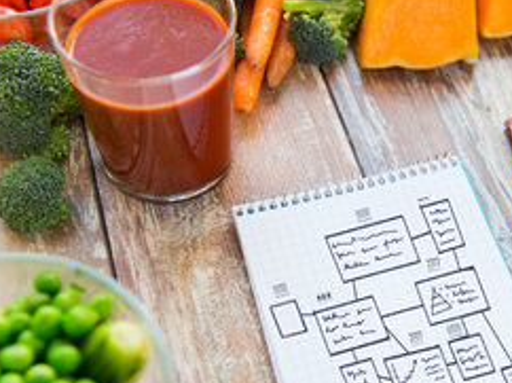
Need depth of the broccoli floret seen at (24, 102) from the camera.
47.8 centimetres
I'm wondering how far the spiral notebook seen at (403, 350) is from the broccoli floret seen at (24, 102).
21.7 centimetres
From the camera's point of view, is the green broccoli seen at (326, 9) or the glass of tomato juice seen at (151, 70) farther away?
the green broccoli
